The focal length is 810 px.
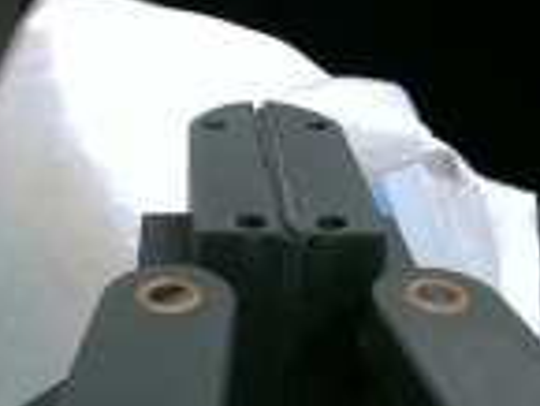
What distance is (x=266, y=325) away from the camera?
0.288 feet

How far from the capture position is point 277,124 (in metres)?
0.120

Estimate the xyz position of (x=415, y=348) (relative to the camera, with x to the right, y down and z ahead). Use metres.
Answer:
(0.012, 0.013, 0.071)

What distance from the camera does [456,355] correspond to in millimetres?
70

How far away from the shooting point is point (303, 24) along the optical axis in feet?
5.119

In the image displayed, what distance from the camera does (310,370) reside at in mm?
90

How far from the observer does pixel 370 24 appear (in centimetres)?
145.0

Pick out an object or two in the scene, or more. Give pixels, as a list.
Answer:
- bag [72, 180]

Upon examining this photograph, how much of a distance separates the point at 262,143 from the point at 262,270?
0.030 meters

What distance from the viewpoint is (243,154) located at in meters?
0.106

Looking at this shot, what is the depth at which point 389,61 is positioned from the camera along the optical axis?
1.433 meters

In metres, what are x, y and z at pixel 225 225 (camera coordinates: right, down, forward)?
(-0.005, 0.002, 0.087)
